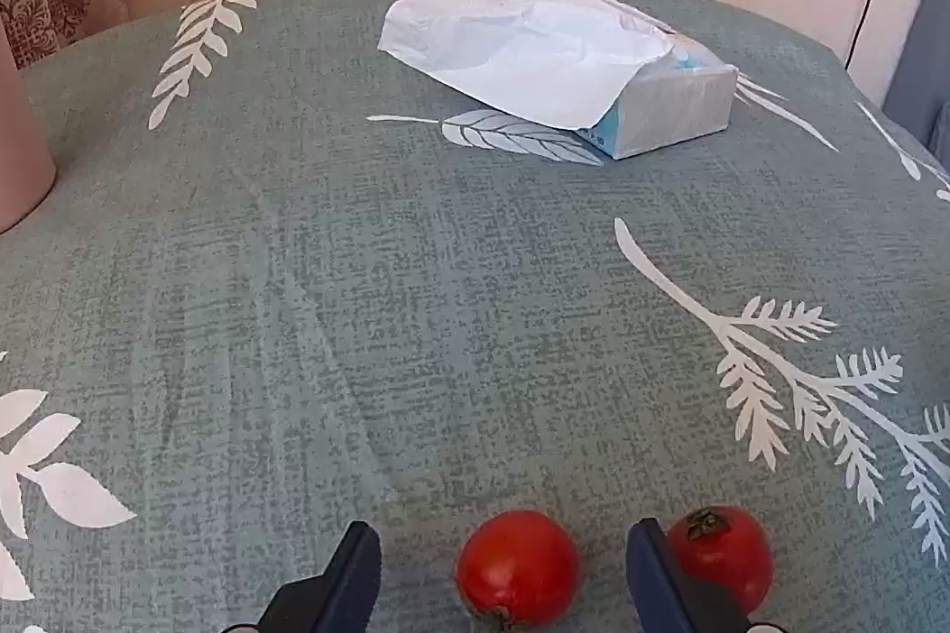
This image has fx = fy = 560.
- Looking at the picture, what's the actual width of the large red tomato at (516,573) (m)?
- approximately 0.026m
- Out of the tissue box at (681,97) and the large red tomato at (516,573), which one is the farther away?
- the tissue box
